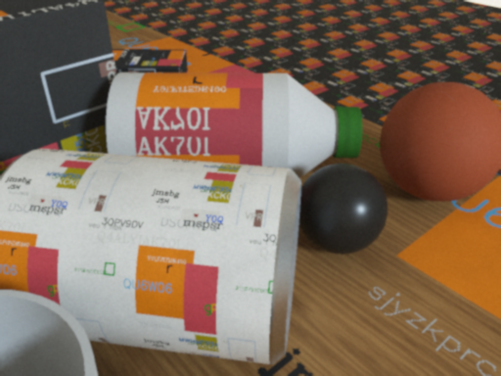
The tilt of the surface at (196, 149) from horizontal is 78°.
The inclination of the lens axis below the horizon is 35°.
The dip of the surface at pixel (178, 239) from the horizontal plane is 38°.
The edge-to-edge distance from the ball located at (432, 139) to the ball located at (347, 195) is 23 millimeters.
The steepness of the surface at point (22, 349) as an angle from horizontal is 85°.
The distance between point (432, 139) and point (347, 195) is 60 millimeters.
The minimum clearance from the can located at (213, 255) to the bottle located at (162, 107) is 31 millimeters.
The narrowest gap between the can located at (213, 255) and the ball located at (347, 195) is 11 millimeters.
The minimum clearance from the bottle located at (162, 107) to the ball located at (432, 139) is 12 millimeters.
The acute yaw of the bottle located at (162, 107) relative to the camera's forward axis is 89°.
